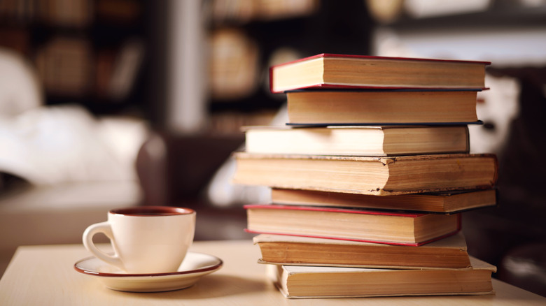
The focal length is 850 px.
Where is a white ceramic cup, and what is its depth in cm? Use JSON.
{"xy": [144, 238], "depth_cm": 79.9}
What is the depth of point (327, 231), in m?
0.842
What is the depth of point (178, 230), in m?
0.812
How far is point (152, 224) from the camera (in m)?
0.798
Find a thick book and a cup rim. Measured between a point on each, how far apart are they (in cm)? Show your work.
Thick book: at (367, 172), depth ≈ 78.8 cm
Cup rim: at (152, 211), depth ≈ 84.2 cm
Gap across the image ≈ 21.0 cm
Depth gap = 84.2 − 78.8 = 5.4 cm
Total distance = √(gap across the image² + depth gap²) = √(21.0² + 5.4²) = 21.7 cm
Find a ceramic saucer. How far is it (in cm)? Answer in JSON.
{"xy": [151, 280], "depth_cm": 78.7}
